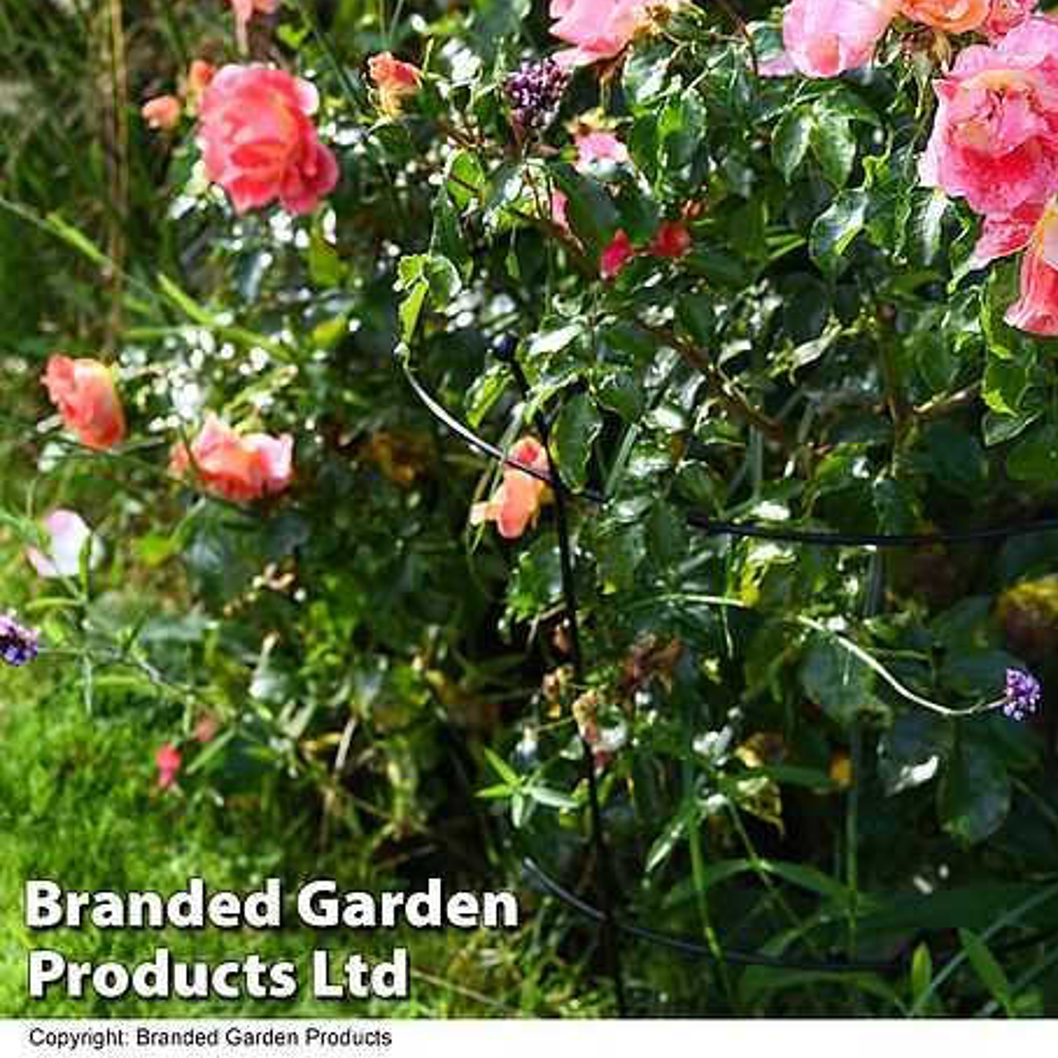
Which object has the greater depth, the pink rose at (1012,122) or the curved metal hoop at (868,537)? the curved metal hoop
